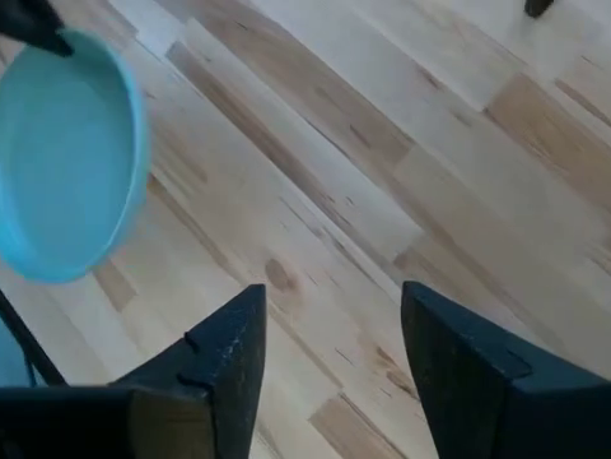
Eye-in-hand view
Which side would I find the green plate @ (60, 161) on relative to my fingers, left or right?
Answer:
left
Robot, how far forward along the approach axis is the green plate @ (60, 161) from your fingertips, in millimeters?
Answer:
226
